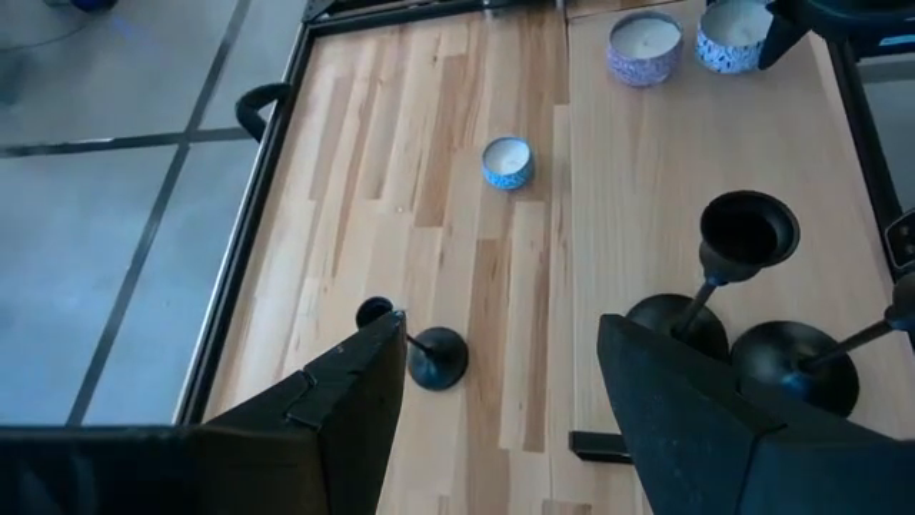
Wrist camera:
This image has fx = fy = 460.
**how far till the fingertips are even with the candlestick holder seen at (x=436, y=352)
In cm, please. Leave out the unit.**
33.7

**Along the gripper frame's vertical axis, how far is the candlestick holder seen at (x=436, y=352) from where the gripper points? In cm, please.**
down: 20.6

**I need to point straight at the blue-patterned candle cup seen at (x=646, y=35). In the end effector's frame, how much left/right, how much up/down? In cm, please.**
right: 15.0 and up: 10.4

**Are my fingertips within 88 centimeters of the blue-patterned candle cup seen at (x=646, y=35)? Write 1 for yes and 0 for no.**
1

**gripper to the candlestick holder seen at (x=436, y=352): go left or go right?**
left

